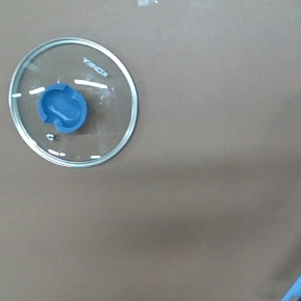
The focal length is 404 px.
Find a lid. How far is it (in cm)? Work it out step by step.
Pixel: (74, 103)
Edges: (27, 55), (120, 148)
Size in pixels = sqrt((120 - 27)**2 + (148 - 55)**2) = 132 px
Real size ~ 17.2 cm
Distance = focal length * real size / size in pixels = 404 * 17.2 / 132 = 52.6 cm
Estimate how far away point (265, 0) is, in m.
0.498
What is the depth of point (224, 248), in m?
0.578
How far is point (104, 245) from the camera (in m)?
0.584
